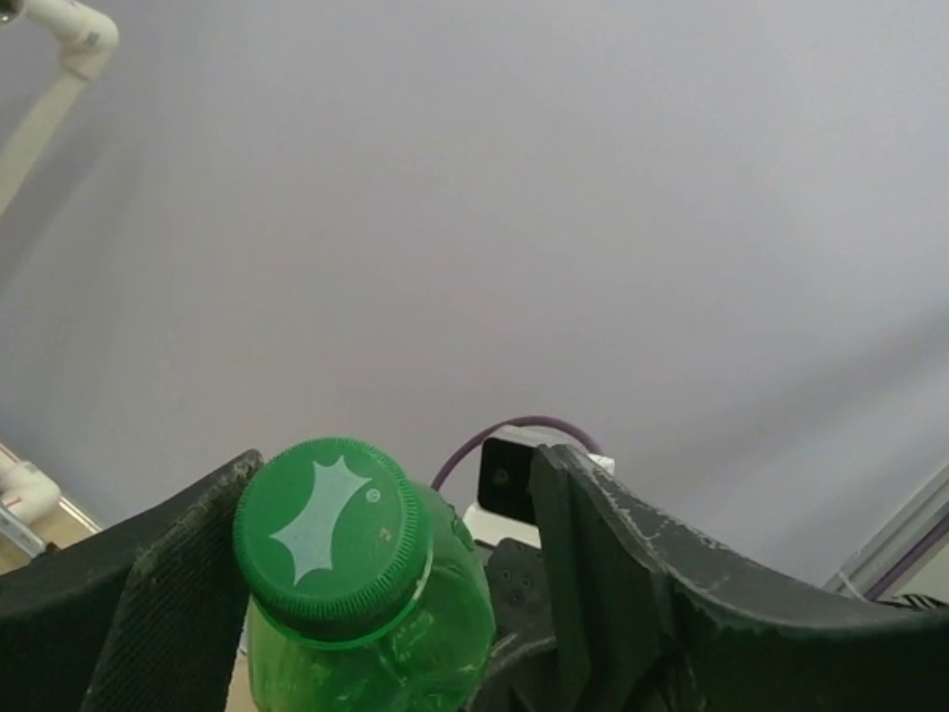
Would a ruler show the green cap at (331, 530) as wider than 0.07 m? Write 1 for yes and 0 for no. 0
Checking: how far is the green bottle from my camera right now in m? 0.105 m
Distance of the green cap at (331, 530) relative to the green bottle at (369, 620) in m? 0.015 m
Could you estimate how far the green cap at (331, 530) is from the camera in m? 0.107 m
